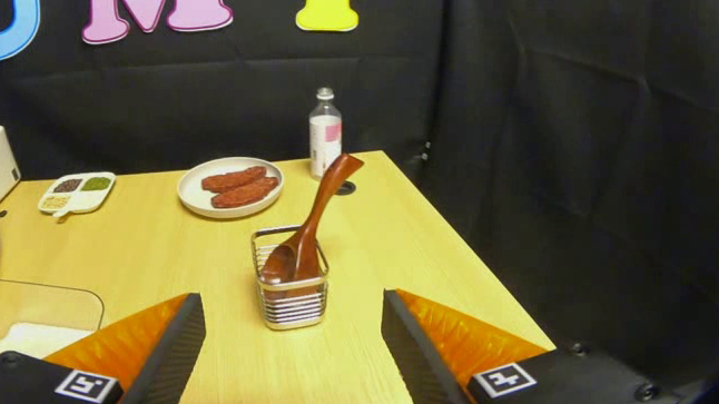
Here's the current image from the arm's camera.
Quick check: how far is the chopstick holder located at x=292, y=294 from point x=46, y=269?
40.0 cm

I'd like the distance from the camera to the wooden spoon located at x=332, y=181.
37.6 cm

How far from the camera would you say the chopstick holder located at x=292, y=294 is?
36.2 cm

